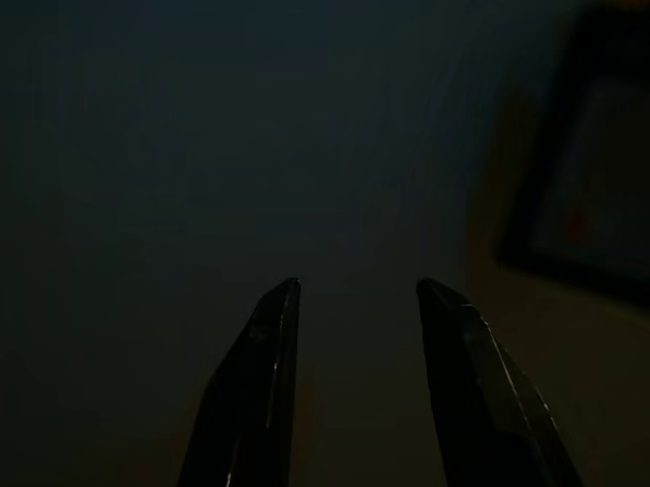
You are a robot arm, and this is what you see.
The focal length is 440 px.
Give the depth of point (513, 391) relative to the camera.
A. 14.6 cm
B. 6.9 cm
B.

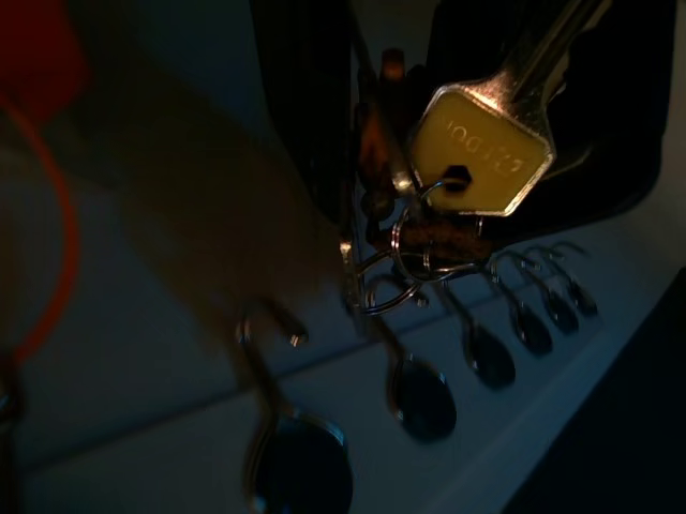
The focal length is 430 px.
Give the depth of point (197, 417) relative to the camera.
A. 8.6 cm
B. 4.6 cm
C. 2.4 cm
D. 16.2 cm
A.

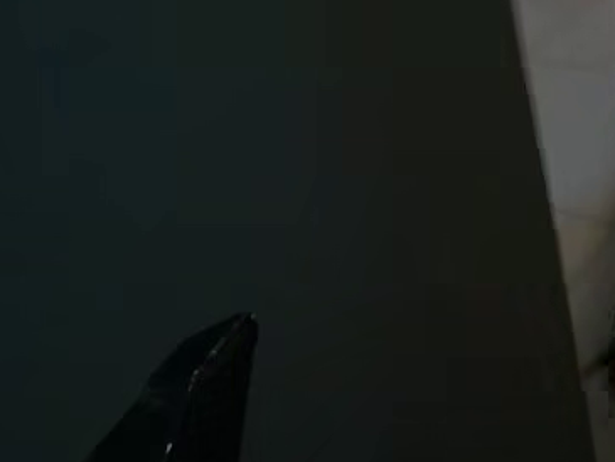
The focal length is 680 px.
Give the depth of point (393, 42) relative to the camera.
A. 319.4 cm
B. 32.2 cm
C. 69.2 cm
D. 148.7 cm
B.

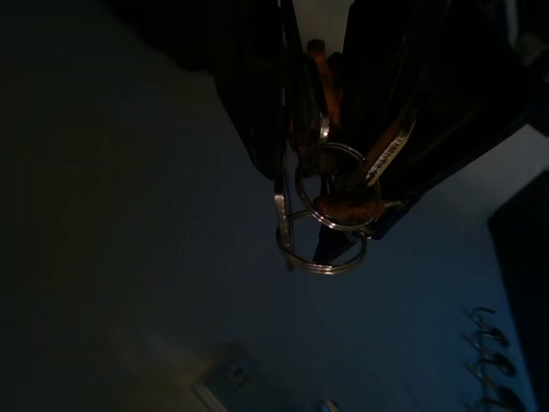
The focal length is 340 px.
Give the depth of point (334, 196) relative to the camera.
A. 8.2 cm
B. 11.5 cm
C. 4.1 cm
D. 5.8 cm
A.

